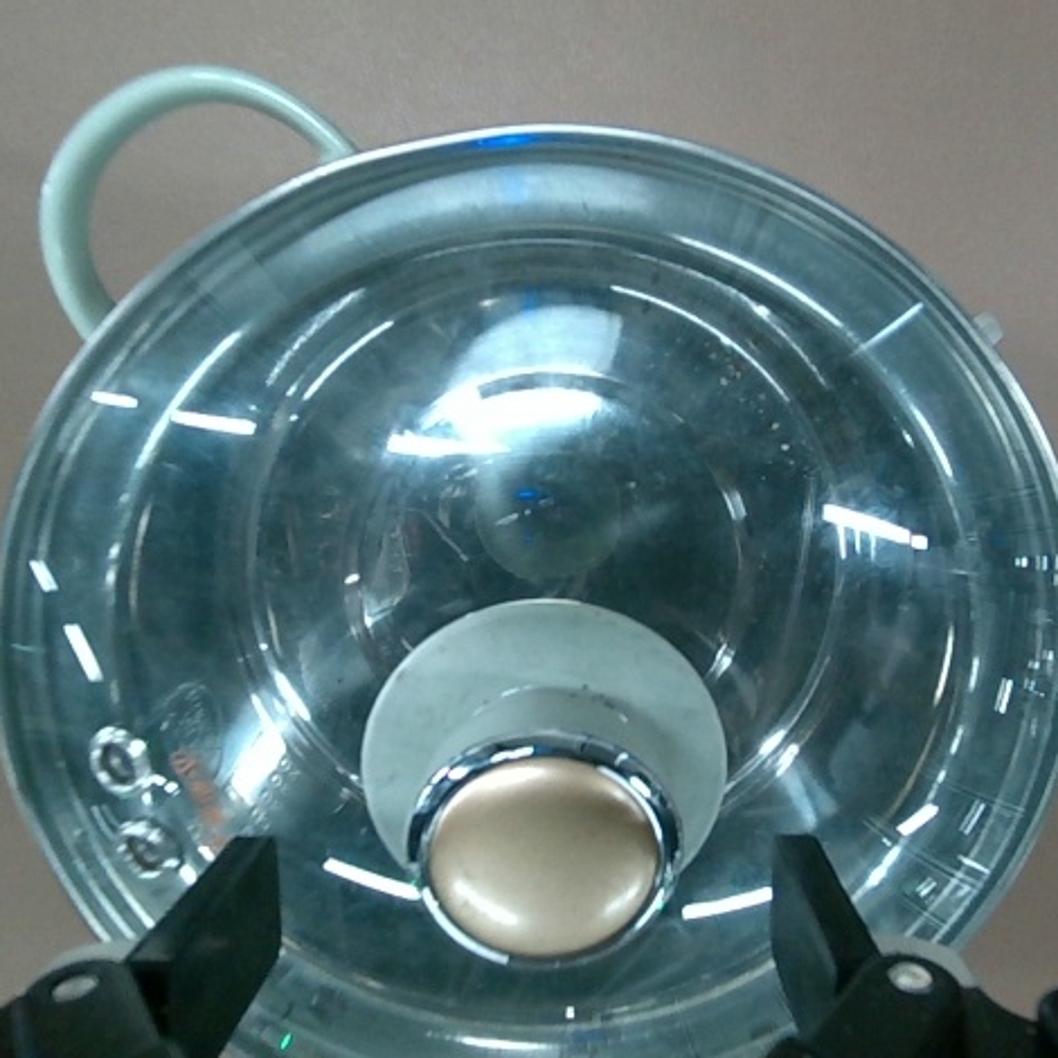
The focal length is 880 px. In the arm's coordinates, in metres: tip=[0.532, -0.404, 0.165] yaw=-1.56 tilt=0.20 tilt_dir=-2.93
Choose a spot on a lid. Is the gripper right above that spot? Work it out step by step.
Lid: at (611, 372)
Where the gripper would land: (526, 857)
Offset right in the image ≈ 0.022 m
Offset up in the image ≈ 0.083 m
Image right, in the arm's axes = (cos(yaw), sin(yaw)) = (cos(-1.56), sin(-1.56)) = (0.011, -1.000)
Image up, in the arm's axes = (-sin(yaw), cos(yaw)) = (1.000, 0.011)
Move = offset right × image right + offset up × image up = 0.022 × (0.011, -1.000) + 0.083 × (1.000, 0.011) = (0.083, -0.021) m
Target = tip + move = (0.532, -0.404) + (0.083, -0.021) = (0.615, -0.425) m
Length of the move = √(0.083² + (-0.021)²) = 0.086 m
Lined up (within 0.02 m)? 0.086 ≥ 0.02, so no
